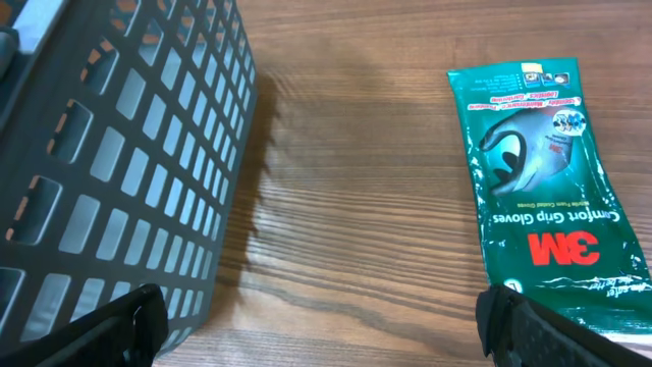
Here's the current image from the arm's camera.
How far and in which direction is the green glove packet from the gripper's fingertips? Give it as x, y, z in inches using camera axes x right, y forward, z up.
8.6, 8.8, 0.5
